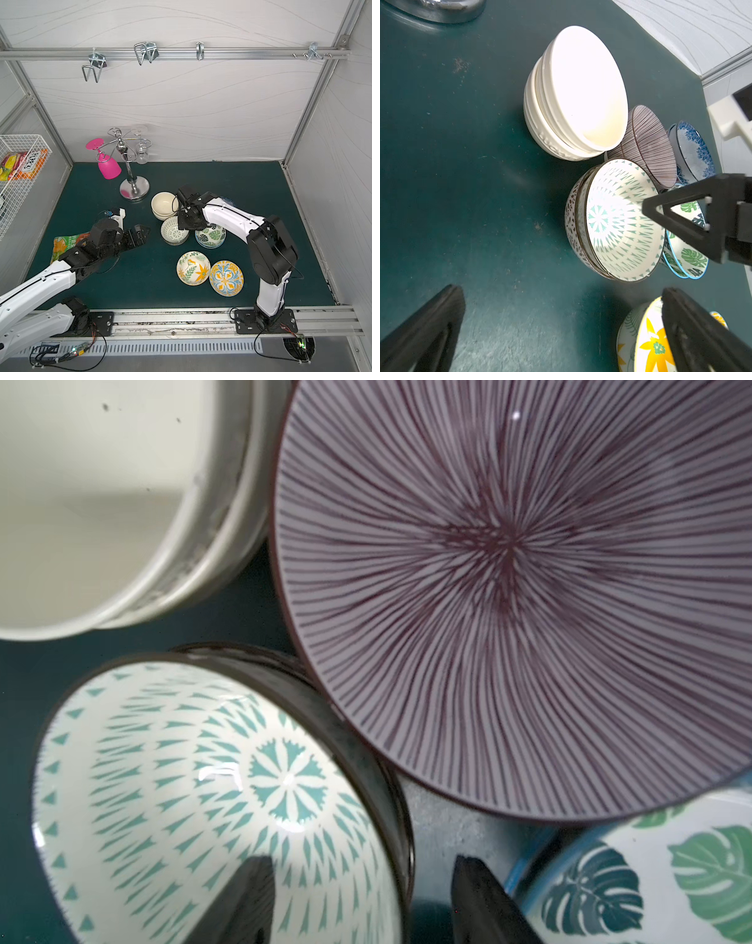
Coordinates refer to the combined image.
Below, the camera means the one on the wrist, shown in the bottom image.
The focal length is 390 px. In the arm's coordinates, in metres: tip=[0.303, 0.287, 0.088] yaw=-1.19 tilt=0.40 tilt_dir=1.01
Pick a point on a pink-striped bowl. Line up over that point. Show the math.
Pink-striped bowl: at (568, 560)
Going straight down, the gripper lands at: (400, 767)
Gap right in the picture ~ 0.047 m
Gap up in the picture ~ 0.075 m
Picture right, in the arm's axes = (cos(yaw), sin(yaw)) = (cos(-1.19), sin(-1.19)) = (0.372, -0.928)
Picture up, in the arm's axes = (-sin(yaw), cos(yaw)) = (0.928, 0.372)
Move = gap right * picture right + gap up * picture up = 0.047 * (0.372, -0.928) + 0.075 * (0.928, 0.372) = (0.087, -0.016) m
Goal = tip + move = (0.303, 0.287) + (0.087, -0.016) = (0.390, 0.271) m
Length of the move = sqrt(0.087**2 + (-0.016)**2) = 0.088 m
Lined up to begin with (within 0.02 m)? 0.088 >= 0.02, so no
